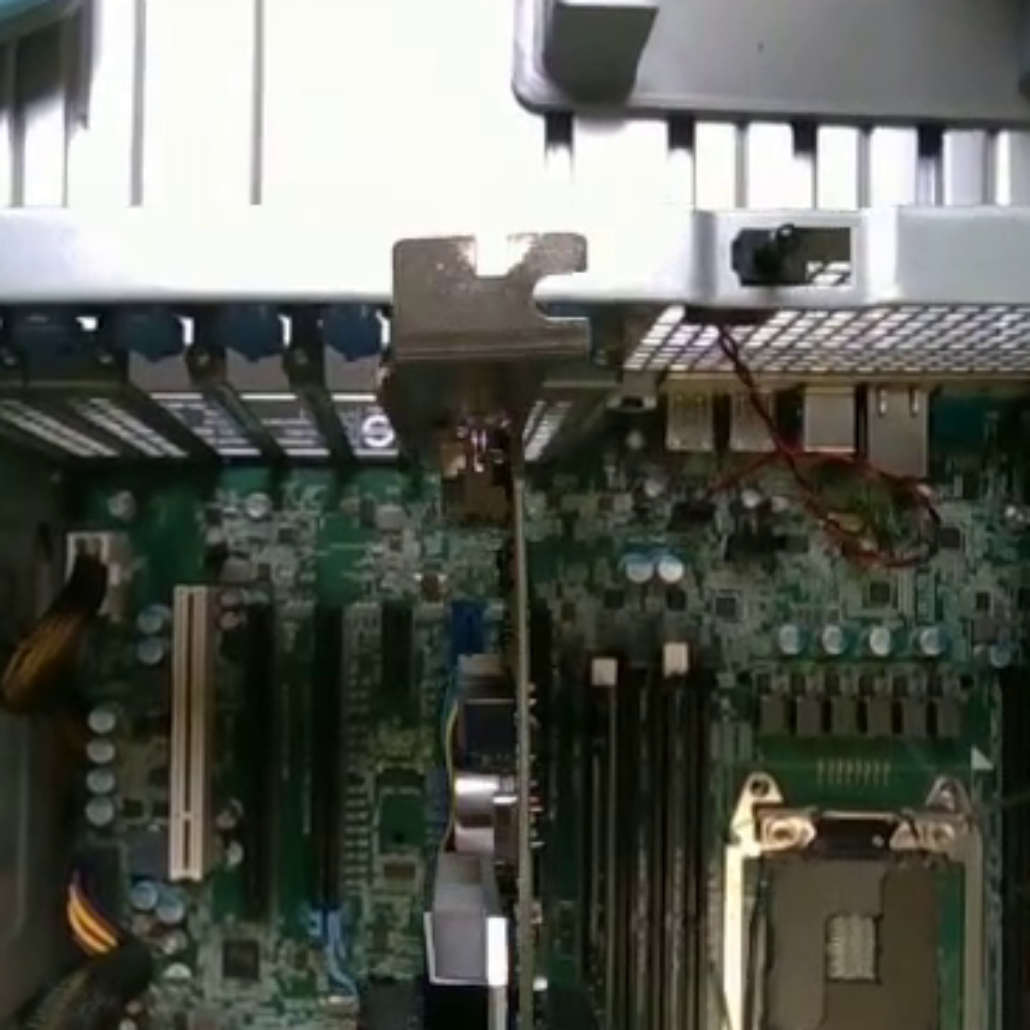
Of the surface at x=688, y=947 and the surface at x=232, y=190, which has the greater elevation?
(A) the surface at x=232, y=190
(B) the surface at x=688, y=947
B
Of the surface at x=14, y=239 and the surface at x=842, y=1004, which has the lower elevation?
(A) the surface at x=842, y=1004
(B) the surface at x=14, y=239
A
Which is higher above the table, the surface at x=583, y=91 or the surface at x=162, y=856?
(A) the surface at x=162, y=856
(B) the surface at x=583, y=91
A
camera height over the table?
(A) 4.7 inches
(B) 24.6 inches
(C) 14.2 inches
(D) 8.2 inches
C
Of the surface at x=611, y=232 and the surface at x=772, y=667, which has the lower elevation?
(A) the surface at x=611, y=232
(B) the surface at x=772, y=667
B
